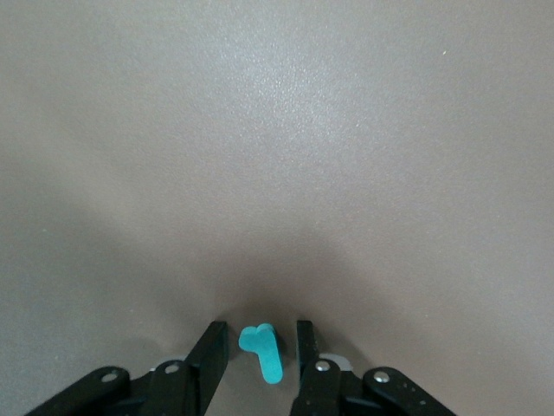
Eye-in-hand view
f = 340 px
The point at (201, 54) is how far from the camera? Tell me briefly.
15 cm, roughly.

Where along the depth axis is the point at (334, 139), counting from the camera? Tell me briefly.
The point at (334, 139) sits about 15 cm away.

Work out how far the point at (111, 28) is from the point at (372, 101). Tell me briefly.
Roughly 12 cm.

